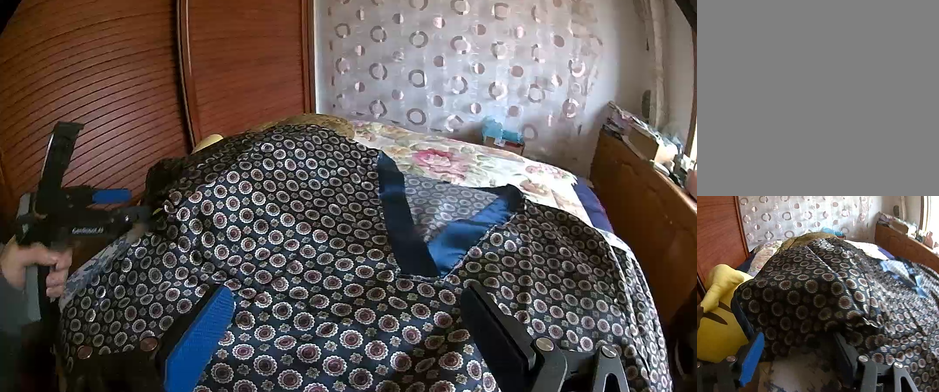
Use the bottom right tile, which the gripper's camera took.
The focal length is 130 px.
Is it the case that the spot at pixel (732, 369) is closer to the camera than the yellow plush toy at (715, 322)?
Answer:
Yes.
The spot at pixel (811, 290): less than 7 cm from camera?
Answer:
No.
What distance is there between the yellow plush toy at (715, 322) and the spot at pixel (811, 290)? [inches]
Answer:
Around 10.7 in.
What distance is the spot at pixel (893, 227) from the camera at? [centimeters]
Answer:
Around 148.3 cm.
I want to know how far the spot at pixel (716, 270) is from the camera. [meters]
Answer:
Around 0.317 m.
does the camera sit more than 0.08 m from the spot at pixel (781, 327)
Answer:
Yes.
